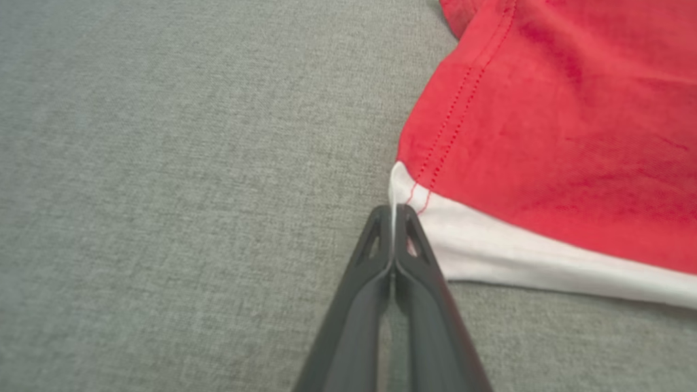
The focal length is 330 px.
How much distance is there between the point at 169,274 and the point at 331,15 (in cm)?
15.1

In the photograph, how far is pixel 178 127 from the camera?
0.13 meters

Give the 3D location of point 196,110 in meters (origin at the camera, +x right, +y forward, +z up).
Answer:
(-0.058, 0.134, 0.033)

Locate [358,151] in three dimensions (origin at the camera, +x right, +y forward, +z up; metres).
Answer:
(0.004, 0.121, 0.016)

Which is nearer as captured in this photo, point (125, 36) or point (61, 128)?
point (61, 128)

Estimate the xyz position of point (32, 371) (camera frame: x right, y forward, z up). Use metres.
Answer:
(-0.076, 0.083, -0.042)

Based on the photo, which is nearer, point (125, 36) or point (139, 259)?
point (139, 259)

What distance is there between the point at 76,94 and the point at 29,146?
29 millimetres

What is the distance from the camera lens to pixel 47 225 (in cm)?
10.5

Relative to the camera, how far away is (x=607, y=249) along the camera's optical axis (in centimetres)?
9.7

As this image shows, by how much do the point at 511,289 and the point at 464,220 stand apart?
2.5 centimetres

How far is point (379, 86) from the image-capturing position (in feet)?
0.47

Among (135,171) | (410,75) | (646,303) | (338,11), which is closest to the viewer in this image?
(646,303)

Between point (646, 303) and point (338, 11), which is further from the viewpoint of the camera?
point (338, 11)

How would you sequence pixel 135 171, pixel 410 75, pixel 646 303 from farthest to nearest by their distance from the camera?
1. pixel 410 75
2. pixel 135 171
3. pixel 646 303

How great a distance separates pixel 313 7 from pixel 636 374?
0.685 ft

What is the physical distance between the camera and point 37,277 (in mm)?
96

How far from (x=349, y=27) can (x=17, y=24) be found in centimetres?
16.9

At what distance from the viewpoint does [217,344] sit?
0.282 ft

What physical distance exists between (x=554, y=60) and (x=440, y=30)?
61 mm

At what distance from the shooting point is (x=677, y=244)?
9.3 cm

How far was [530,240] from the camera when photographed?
0.10 m

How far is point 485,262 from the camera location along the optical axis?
96 millimetres
